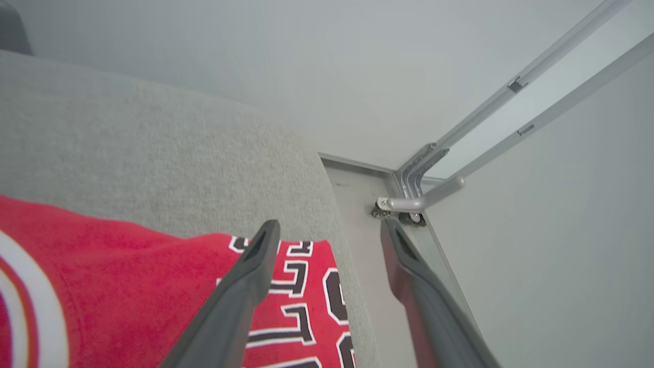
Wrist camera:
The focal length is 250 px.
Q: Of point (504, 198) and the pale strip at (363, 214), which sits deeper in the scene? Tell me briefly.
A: I'd go with the pale strip at (363, 214).
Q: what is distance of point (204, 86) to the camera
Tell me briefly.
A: Roughly 52.6 cm from the viewpoint.
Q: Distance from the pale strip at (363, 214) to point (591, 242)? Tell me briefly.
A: Straight line: 55.8 cm.
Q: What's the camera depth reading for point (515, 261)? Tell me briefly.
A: I'd estimate 64.0 cm.
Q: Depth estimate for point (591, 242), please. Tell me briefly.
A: Roughly 52.3 cm from the viewpoint.
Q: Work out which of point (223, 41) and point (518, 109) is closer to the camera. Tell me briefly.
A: Closer: point (223, 41)
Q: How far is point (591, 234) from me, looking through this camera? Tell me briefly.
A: 52.5 cm.
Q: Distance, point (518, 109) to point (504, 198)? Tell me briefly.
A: They're about 31.5 cm apart.
